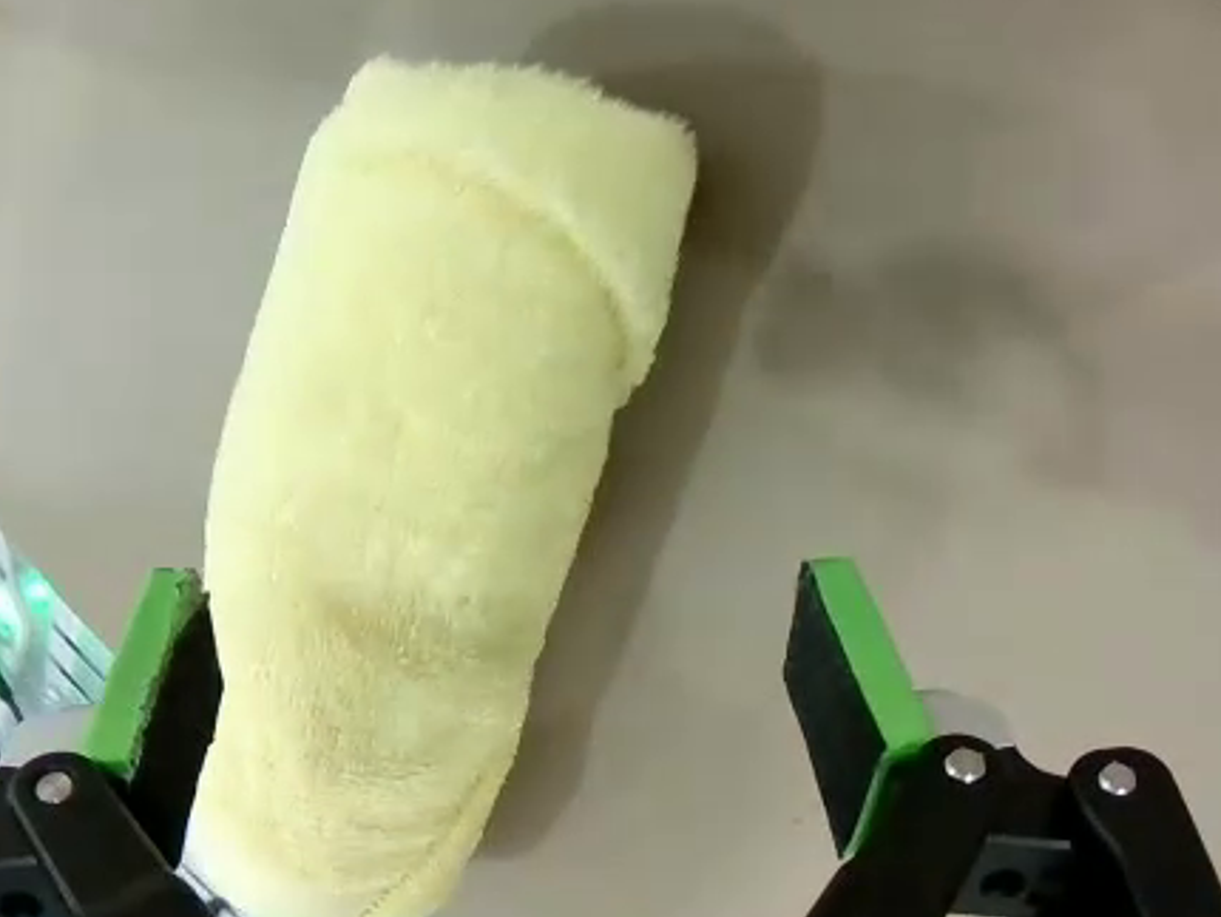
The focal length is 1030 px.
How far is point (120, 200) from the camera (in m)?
0.347
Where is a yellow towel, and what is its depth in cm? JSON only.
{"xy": [461, 319], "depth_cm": 18.5}
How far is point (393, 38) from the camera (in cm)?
27.0
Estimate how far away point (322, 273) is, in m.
0.189
